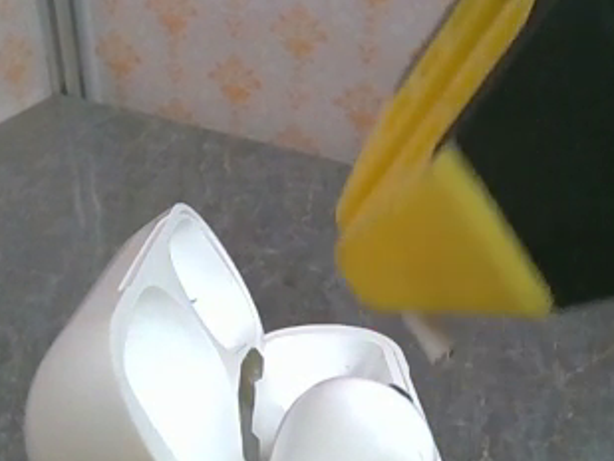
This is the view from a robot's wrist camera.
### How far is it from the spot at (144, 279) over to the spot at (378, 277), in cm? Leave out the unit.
8.0

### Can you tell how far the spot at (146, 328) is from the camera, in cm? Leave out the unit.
7.0

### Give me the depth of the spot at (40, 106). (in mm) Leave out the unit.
819

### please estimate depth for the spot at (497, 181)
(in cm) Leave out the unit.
12.3

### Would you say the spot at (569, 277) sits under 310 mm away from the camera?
yes

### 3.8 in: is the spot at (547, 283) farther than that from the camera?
yes

